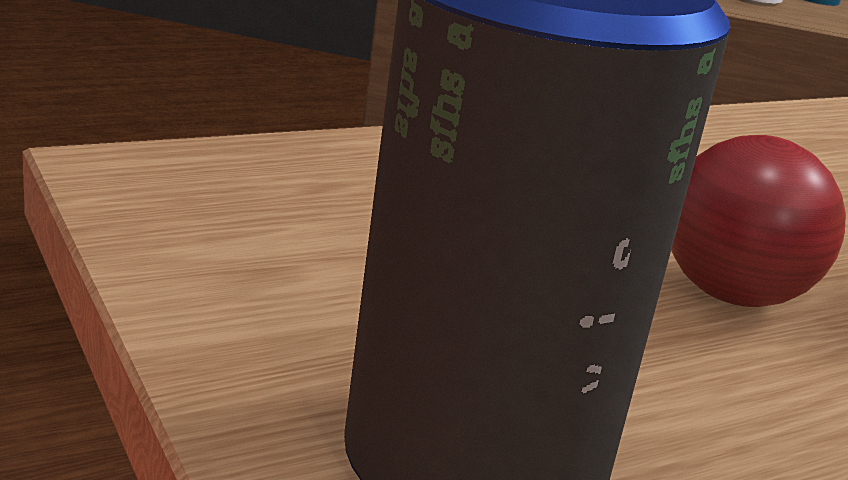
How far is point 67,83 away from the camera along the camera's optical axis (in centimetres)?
286.5

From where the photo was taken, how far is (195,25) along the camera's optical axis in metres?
3.478

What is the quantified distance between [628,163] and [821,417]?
14.7cm

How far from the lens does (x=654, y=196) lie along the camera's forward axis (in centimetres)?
20.7

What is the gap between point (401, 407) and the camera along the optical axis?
23.0 centimetres

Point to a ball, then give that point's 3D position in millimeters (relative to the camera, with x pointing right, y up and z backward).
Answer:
[759,221], at (102, 6, -327)

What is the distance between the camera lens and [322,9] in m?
3.359

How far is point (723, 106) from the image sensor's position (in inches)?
22.02

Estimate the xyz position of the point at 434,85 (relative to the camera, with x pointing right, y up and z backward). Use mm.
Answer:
(2, 29, -201)

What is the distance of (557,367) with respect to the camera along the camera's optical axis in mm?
217

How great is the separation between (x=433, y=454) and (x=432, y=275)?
42 millimetres

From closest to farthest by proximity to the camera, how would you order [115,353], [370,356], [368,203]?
[370,356] < [115,353] < [368,203]

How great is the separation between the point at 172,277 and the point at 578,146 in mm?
172

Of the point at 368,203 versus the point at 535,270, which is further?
the point at 368,203

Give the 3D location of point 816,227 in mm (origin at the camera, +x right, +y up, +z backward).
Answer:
(120, 4, -329)

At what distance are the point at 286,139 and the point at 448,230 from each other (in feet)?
0.793

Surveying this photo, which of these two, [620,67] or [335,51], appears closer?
[620,67]

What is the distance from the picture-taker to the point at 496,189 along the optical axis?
200 millimetres
